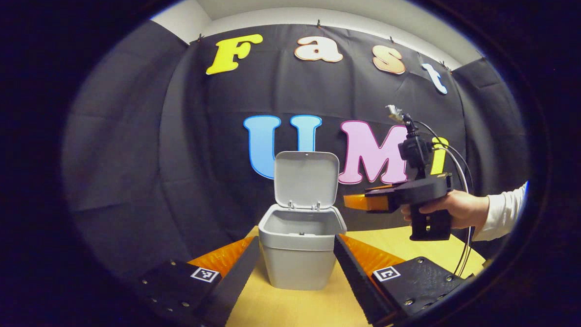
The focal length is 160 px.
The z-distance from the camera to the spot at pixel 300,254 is 32.1 centimeters.
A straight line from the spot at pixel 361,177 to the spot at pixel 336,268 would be 46.0 centimeters long.
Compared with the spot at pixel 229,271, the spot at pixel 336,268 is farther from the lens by 37.6 centimeters.
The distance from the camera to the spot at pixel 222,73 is 63.0 centimeters.
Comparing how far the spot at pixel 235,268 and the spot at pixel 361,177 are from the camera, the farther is the spot at pixel 361,177.
